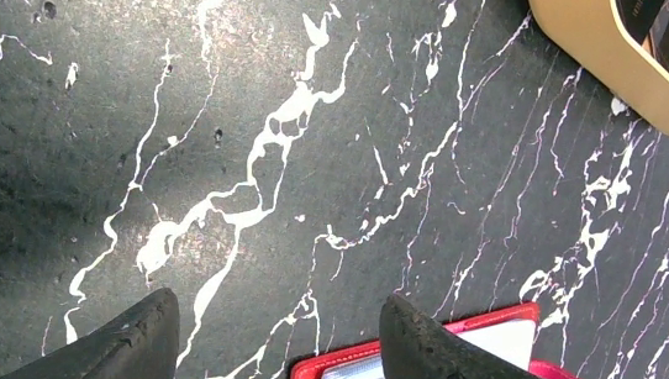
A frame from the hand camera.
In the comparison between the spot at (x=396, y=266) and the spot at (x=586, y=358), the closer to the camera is the spot at (x=396, y=266).
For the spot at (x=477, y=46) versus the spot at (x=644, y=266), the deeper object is the spot at (x=644, y=266).
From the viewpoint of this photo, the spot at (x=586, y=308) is 35 centimetres away.
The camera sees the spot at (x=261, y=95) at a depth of 19 centimetres.
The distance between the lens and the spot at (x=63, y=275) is 17 centimetres.
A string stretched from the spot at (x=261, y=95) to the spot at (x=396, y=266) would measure 10 centimetres.
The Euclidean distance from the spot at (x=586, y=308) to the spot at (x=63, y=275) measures 31 centimetres.
